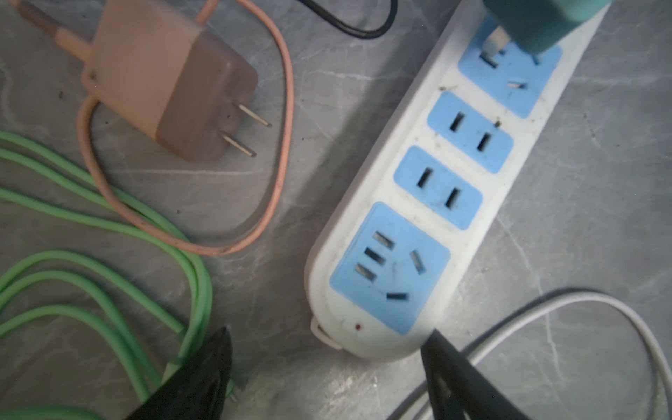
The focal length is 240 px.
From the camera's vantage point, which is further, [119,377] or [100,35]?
[119,377]

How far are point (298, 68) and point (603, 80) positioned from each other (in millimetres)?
166

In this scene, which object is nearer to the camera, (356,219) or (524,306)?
(356,219)

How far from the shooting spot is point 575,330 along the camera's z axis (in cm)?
12.2

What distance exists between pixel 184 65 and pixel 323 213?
0.07m

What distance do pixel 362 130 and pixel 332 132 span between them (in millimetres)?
15

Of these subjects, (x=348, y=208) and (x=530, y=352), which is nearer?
(x=348, y=208)

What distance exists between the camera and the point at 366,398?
0.365 feet

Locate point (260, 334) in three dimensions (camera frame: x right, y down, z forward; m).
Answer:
(-0.031, 0.055, 0.108)

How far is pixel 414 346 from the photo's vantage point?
8.6 cm

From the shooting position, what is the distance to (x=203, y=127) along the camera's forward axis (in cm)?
8.4

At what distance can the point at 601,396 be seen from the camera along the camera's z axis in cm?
12.2

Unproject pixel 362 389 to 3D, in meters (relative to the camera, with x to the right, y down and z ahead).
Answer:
(0.016, 0.081, 0.111)

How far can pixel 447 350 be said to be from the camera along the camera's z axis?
80 mm

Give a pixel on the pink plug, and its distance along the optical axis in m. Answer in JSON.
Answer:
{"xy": [170, 83], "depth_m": 0.080}

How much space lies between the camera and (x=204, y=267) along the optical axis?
106 millimetres

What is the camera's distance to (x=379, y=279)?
0.09 m

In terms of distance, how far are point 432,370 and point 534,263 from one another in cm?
8.1
